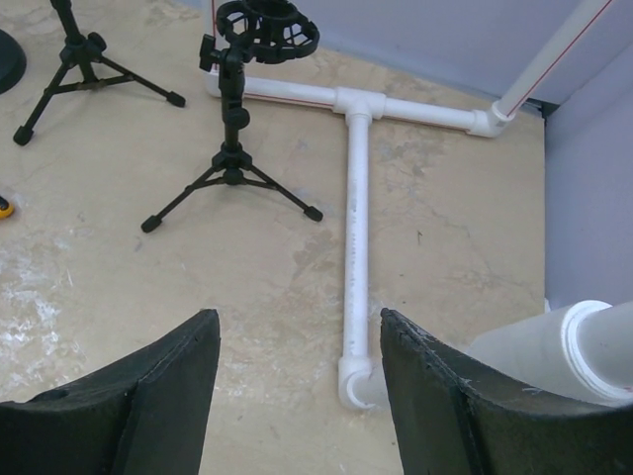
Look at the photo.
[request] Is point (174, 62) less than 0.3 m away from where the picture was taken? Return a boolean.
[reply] false
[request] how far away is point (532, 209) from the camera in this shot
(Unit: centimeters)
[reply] 58.2
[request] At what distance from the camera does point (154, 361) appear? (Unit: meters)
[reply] 0.092
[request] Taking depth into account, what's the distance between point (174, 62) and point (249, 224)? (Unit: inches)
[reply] 10.1
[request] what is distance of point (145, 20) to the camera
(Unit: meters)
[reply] 0.590
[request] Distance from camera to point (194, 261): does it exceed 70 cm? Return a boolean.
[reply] false
